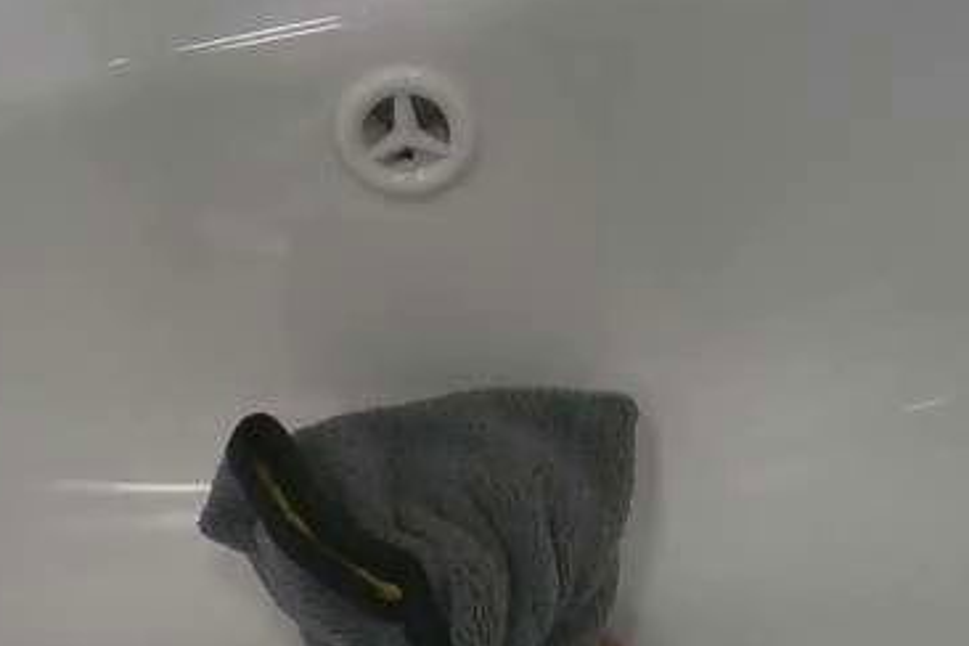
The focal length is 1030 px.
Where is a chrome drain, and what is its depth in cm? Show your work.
Position in the image: (406, 120)
Endpoints: (337, 131), (472, 131)
Size in pixels = 472 - 337 = 135 px
True size ≈ 2.8 cm
Distance = focal length · true size / size in pixels = 1030 · 2.8 / 135 = 21.4 cm
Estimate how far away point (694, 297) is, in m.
0.229
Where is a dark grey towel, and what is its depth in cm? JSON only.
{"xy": [499, 485], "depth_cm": 19.6}
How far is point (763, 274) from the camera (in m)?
0.224
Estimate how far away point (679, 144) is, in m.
0.208
